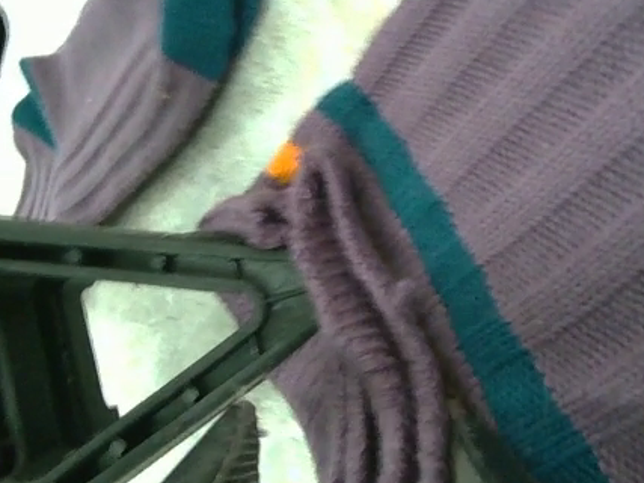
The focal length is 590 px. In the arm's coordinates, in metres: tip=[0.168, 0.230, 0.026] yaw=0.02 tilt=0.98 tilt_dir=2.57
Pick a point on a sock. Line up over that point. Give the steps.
Sock: at (125, 91)
Where the gripper would land: (360, 428)
Offset right in the picture ≈ -0.119 m
Offset up in the picture ≈ 0.079 m
Picture right, in the arm's axes = (cos(yaw), sin(yaw)) = (cos(0.02), sin(0.02)) = (1.000, 0.020)
Picture up, in the arm's axes = (-sin(yaw), cos(yaw)) = (-0.020, 1.000)
Move = offset right × picture right + offset up × picture up = -0.119 × (1.000, 0.020) + 0.079 × (-0.020, 1.000) = (-0.121, 0.077) m
New position = tip + move = (0.168, 0.230) + (-0.121, 0.077) = (0.047, 0.307) m
Distance to move = √((-0.121)² + 0.077²) = 0.143 m
Lined up already (within 0.02 m)? 0.143 ≥ 0.02, so no
